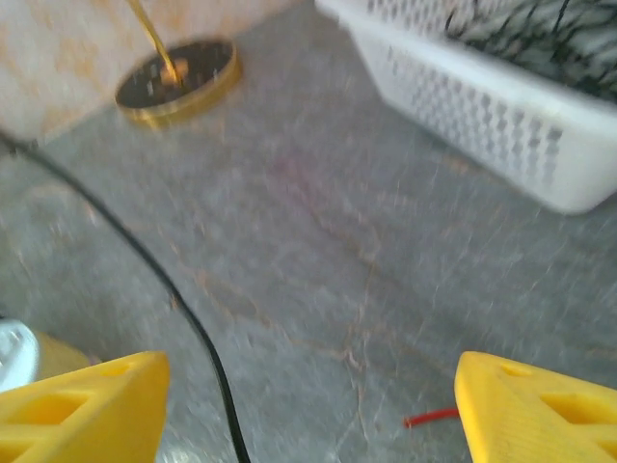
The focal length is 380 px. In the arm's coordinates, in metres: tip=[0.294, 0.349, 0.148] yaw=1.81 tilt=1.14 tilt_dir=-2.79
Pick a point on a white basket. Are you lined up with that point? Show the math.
White basket: at (541, 134)
Spot straight below the gripper: (373, 449)
Gap right in the image: about 0.105 m
Gap up in the image: about 0.123 m
Image right, in the arm's axes = (cos(yaw), sin(yaw)) = (cos(1.81), sin(1.81)) = (-0.237, 0.972)
Image up, in the arm's axes = (-sin(yaw), cos(yaw)) = (-0.972, -0.237)
Move = gap right * image right + gap up * image up = 0.105 * (-0.237, 0.972) + 0.123 * (-0.972, -0.237) = (-0.144, 0.073) m
Goal = tip + move = (0.294, 0.349) + (-0.144, 0.073) = (0.150, 0.422) m
Distance to move = sqrt((-0.144)^2 + 0.073^2) = 0.161 m
Lined up (within 0.02 m)? 0.161 >= 0.02, so no
